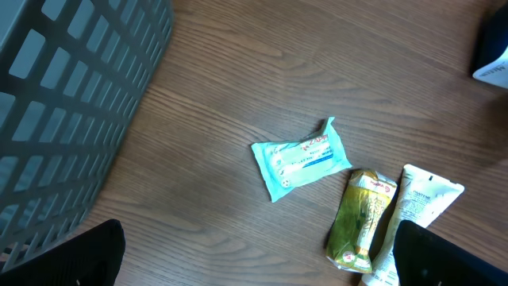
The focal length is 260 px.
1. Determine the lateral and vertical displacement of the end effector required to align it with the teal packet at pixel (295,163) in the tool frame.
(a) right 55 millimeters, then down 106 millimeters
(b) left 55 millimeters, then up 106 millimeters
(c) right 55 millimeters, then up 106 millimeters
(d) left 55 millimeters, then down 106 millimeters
(a)
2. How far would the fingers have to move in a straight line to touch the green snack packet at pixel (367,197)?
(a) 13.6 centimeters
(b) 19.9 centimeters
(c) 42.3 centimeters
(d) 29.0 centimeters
(d)
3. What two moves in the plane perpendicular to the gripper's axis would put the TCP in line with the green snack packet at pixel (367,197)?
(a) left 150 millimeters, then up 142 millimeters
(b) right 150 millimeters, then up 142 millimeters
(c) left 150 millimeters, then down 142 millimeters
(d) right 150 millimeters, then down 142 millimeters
(d)
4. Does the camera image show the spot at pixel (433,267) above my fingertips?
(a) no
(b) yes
(a)
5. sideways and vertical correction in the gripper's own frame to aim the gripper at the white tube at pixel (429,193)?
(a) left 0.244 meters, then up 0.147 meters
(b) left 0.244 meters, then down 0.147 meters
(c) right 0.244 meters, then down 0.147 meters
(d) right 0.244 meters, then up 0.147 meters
(c)
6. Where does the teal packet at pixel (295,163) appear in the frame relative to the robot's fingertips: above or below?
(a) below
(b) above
(b)
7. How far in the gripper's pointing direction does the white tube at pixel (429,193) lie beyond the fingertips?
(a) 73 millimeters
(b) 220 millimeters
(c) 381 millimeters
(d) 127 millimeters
(b)
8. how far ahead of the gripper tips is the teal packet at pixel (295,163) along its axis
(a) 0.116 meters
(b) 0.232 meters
(b)
